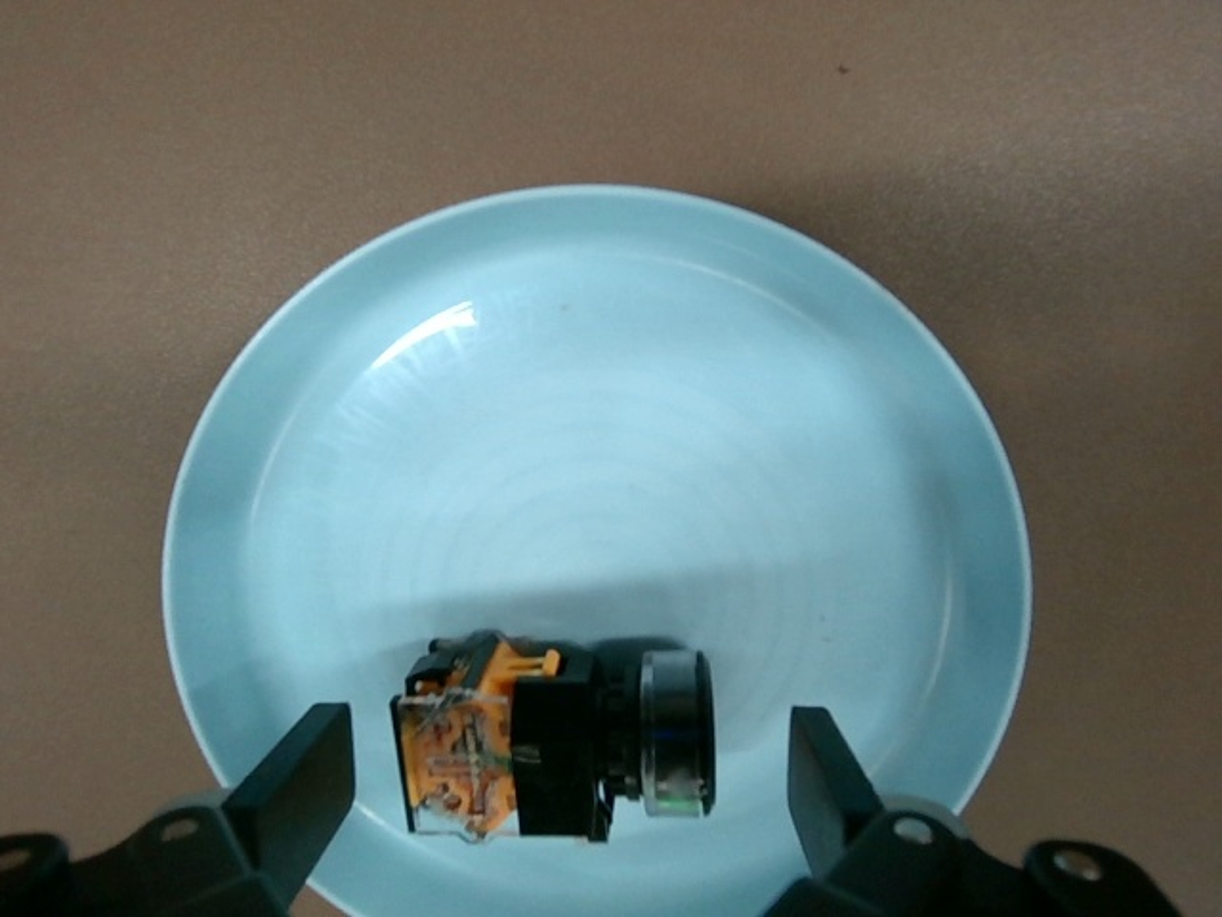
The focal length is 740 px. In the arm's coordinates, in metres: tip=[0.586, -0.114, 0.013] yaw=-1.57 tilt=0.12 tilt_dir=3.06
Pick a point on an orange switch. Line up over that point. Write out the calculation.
Orange switch: pixel (554, 740)
Going straight down, the gripper lands at: (570, 746)
Offset right in the picture ≈ -0.002 m
Offset up in the picture ≈ 0.010 m
Picture right, in the arm's axes = (cos(yaw), sin(yaw)) = (cos(-1.57), sin(-1.57)) = (0.001, -1.000)
Picture up, in the arm's axes = (-sin(yaw), cos(yaw)) = (1.000, 0.001)
Move = offset right × picture right + offset up × picture up = -0.002 × (0.001, -1.000) + 0.010 × (1.000, 0.001) = (0.010, 0.002) m
Target = tip + move = (0.586, -0.114) + (0.010, 0.002) = (0.596, -0.112) m
Length of the move = √(0.010² + 0.002²) = 0.010 m
Lined up to begin with (within 0.02 m)? 0.010 < 0.02, so yes
